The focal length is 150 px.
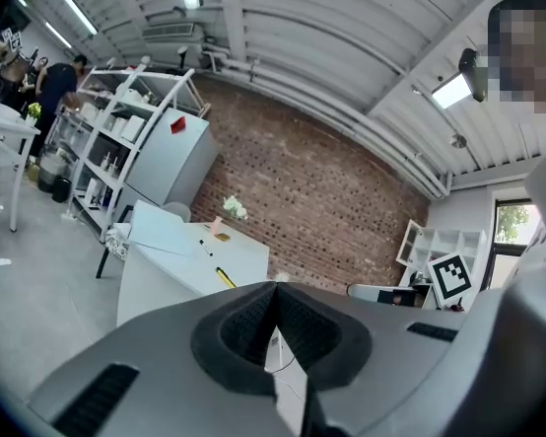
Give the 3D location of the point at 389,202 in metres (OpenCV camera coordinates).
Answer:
(1.744, -0.212, 1.875)

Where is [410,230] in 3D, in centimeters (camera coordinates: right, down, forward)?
(208.0, 21.5, 178.0)

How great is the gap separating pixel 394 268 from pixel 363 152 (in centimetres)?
185.8

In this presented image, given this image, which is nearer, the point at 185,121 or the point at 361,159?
the point at 185,121

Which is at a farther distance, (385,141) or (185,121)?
(385,141)

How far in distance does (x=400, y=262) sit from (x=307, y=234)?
1538 millimetres

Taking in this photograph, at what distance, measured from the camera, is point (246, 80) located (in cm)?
147.1

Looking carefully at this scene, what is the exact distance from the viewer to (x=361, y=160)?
182.9 centimetres

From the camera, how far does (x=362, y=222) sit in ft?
6.05

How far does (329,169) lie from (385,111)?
1.14 meters

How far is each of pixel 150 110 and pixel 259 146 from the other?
1294mm

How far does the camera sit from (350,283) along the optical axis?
1.84m

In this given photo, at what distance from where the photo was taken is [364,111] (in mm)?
1548

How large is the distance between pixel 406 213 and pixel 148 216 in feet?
9.82

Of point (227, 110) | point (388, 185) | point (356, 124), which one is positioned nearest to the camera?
point (356, 124)

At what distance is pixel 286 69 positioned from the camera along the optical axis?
4.825 ft

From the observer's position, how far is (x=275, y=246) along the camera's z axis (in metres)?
1.78

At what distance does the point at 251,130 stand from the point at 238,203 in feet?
4.21

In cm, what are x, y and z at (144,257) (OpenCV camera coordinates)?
(-41.6, 13.5, 39.2)

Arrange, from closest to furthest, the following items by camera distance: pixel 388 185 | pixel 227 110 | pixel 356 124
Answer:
pixel 356 124 < pixel 227 110 < pixel 388 185

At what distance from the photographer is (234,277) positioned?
23.07 inches

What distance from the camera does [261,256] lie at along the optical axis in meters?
1.10
